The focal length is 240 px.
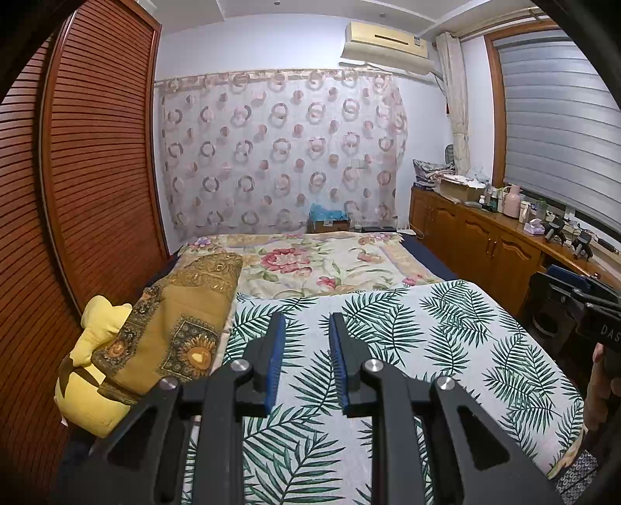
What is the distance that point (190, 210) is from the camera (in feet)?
6.632

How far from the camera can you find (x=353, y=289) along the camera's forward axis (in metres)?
0.990

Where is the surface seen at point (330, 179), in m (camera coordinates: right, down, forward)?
(0.207, -0.720, 2.093)

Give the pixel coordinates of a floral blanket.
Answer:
(322, 264)

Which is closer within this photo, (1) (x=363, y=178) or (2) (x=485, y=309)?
(2) (x=485, y=309)

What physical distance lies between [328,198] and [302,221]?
1.063 ft

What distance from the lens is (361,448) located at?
193 mm

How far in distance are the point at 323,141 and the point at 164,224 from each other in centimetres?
167.2

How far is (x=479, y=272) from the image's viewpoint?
1365 mm

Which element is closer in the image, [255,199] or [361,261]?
[361,261]

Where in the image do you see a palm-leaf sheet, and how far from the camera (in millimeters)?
(446, 342), 332 millimeters

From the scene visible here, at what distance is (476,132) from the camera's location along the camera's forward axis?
1553 millimetres

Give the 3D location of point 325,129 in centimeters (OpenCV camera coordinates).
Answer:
(15.0, -113.5, 189.8)

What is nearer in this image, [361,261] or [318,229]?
[361,261]

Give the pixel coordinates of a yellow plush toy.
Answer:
(89,373)

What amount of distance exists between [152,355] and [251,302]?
22.5cm

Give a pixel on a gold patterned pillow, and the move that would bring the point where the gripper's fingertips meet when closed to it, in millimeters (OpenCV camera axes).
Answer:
[182, 322], offset (-173, 54, 158)

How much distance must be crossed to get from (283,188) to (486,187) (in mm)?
1801

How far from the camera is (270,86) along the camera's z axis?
1.663 m

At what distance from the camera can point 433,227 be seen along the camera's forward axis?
193.2 centimetres

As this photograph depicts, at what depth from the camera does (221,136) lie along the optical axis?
1794mm

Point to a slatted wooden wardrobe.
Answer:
[97, 155]
